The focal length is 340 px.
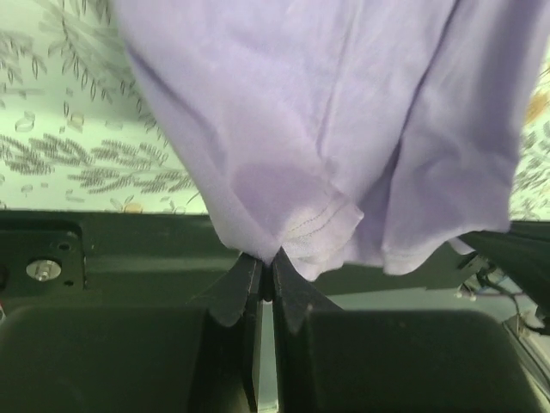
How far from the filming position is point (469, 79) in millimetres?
203

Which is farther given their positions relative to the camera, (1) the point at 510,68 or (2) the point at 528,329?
(2) the point at 528,329

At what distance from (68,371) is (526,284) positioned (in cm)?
25.0

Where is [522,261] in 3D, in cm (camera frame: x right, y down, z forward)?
(15.0, 3.0, 19.6)

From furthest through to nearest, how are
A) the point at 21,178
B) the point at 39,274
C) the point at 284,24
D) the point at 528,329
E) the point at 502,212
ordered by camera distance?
the point at 528,329
the point at 39,274
the point at 502,212
the point at 21,178
the point at 284,24

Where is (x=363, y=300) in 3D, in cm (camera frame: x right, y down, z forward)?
(11.7, 11.1, 41.1)

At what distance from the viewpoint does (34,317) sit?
33mm

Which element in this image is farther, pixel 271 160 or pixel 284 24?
pixel 271 160

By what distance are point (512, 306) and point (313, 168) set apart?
60.9cm

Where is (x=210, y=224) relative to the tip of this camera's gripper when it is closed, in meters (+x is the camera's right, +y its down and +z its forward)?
(-0.040, -0.007, 0.094)

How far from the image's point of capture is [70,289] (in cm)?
24.5

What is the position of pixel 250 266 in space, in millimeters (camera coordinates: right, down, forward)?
(-6, 18, 110)

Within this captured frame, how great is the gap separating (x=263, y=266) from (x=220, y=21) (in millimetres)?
110

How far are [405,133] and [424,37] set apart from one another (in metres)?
0.062

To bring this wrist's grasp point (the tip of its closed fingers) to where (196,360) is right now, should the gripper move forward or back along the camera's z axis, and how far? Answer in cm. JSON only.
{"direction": "back", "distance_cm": 11.7}

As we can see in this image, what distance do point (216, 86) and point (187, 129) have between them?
2.6cm

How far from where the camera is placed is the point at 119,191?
201 millimetres

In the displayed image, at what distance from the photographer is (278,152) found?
206 mm

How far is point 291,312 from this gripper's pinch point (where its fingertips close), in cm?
7.7

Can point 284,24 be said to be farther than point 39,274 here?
No

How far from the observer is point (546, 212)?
0.379 meters

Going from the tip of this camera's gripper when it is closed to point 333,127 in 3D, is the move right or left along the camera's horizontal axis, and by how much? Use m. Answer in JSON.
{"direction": "right", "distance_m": 0.041}

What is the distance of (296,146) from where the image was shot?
20.8 centimetres

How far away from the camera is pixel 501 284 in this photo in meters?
0.464

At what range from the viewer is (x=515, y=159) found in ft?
0.700

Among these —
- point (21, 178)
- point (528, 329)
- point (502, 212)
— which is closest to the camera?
point (21, 178)

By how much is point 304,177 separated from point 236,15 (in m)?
0.106
